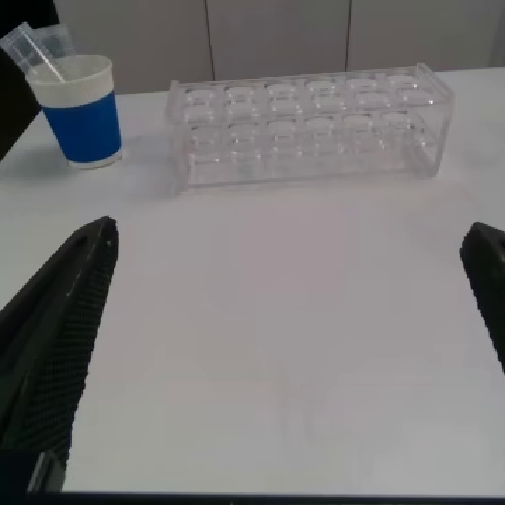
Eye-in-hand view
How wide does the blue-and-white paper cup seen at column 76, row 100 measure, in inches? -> 2.6
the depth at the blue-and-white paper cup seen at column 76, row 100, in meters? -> 0.405
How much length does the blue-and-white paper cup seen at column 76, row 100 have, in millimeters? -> 108
